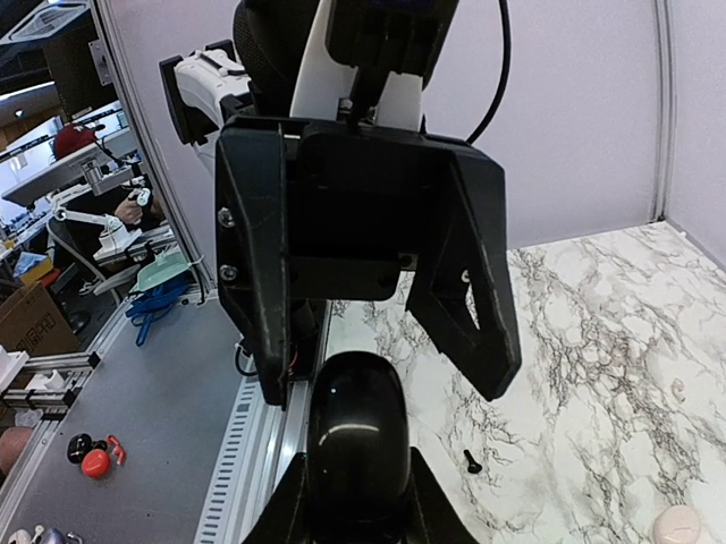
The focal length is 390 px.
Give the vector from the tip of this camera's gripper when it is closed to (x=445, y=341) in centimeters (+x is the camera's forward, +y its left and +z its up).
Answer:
(2.9, -2.9, 2.8)

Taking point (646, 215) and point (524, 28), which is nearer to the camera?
point (524, 28)

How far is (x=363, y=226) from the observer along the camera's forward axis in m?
0.148

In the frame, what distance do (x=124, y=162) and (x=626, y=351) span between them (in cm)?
103.1

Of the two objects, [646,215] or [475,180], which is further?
[646,215]

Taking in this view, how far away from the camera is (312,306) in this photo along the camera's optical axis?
2.191 ft

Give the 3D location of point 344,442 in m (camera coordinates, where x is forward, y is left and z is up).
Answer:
(0.071, 0.002, -0.034)

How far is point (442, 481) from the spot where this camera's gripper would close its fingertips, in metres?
0.325

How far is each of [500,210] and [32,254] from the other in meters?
3.366

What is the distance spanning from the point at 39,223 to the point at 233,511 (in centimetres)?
358.5

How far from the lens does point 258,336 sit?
0.080m

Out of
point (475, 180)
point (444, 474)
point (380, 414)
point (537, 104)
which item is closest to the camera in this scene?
point (380, 414)

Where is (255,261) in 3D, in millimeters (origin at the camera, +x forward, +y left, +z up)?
(87, 22, 2)

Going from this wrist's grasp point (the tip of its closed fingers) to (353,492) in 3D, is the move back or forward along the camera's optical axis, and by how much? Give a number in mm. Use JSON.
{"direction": "back", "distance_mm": 26}

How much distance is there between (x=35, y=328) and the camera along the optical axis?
6.432 feet

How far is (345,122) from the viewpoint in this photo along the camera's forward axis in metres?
0.141

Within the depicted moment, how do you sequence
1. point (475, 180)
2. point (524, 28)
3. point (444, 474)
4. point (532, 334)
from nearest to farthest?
1. point (475, 180)
2. point (444, 474)
3. point (532, 334)
4. point (524, 28)

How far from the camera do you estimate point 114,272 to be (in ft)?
4.168

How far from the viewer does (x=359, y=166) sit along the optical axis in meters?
0.129

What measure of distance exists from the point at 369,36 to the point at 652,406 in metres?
0.476

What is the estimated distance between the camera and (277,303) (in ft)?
0.266

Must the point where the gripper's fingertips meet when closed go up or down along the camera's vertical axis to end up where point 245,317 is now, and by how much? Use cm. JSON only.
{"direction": "up", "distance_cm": 3.7}

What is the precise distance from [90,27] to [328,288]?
0.947 m

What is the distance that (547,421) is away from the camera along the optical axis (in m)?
0.381

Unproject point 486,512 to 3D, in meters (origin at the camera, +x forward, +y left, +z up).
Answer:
(0.314, -0.129, -0.236)

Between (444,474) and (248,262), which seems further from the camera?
(444,474)

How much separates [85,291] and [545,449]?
12.136 ft
